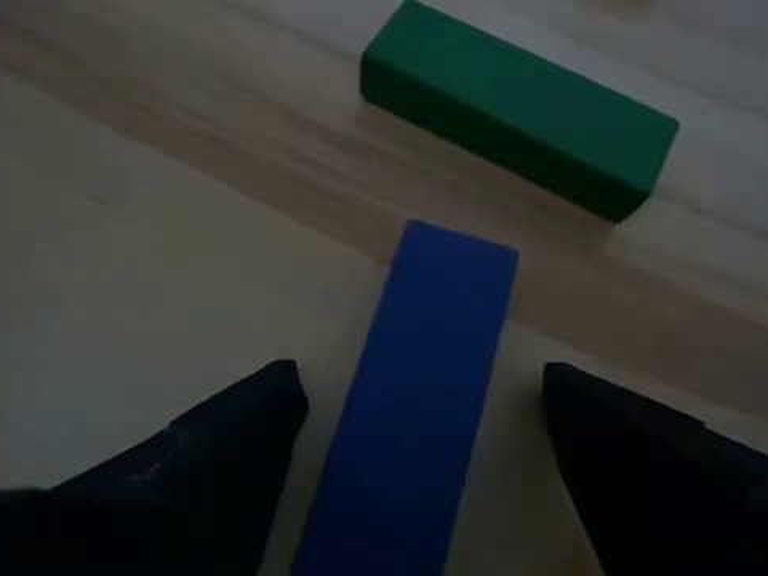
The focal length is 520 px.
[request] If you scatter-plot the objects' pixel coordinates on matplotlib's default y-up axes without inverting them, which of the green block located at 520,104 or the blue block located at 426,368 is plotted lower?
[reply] the green block
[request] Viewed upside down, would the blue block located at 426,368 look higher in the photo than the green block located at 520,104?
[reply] yes
